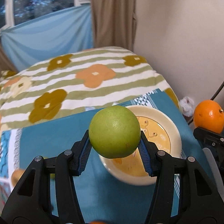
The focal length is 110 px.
Prompt: What's the distance between the spot at (60,82) and the spot at (31,83)?
1: 32.2 cm
2: 106.4 cm
3: 193.4 cm
4: 58.5 cm
Response: 1

Prompt: What is the distance between the camera and the spot at (60,82)?
1: 114.7 cm
2: 67.3 cm
Response: 2

Prompt: Where along the depth axis is the green apple at pixel (114,132), counting from the camera?
1: 8.1 cm
2: 11.6 cm
3: 16.6 cm
Response: 1

Prompt: The cream plate at pixel (172,127) or the spot at (103,55), which one's closer?
1: the cream plate at pixel (172,127)
2: the spot at (103,55)
Response: 1

Prompt: Let me know whether the spot at (32,60) is farther from the camera than 60 cm.
1: Yes
2: No
Response: 1

Prompt: What's the camera's distance to the spot at (170,153)?
1: 4.6 cm
2: 21.5 cm
3: 7.6 cm
4: 12.8 cm
Response: 2

